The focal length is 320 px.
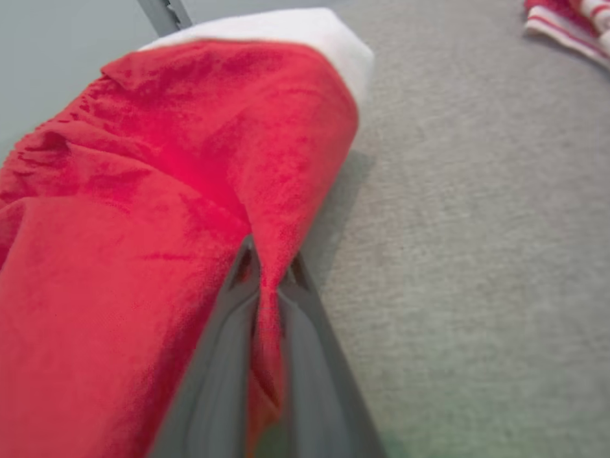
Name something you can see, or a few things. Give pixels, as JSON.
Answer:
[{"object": "red cloth", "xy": [156, 224]}]

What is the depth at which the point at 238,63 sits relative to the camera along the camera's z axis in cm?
10.4

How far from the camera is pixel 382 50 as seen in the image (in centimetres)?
18.8

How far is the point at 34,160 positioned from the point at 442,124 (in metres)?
0.166

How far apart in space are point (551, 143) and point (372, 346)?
9.9 cm

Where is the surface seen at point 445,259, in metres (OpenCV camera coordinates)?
(0.044, 0.010, 0.105)

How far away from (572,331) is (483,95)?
102 mm

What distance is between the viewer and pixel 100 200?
0.370 feet

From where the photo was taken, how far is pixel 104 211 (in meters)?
0.111

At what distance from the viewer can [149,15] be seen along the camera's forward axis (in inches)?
19.71

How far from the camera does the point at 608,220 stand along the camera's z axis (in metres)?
0.100

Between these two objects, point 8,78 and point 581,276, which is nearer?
point 581,276

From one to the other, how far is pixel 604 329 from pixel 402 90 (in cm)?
12.3

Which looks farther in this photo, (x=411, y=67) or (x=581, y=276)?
(x=411, y=67)

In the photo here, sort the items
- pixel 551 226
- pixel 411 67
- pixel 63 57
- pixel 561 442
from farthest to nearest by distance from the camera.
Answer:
pixel 63 57 → pixel 411 67 → pixel 551 226 → pixel 561 442

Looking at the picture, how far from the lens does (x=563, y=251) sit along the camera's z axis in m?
0.099

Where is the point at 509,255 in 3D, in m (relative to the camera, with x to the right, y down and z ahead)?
(0.062, 0.008, 0.101)

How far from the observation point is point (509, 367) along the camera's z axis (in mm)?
86
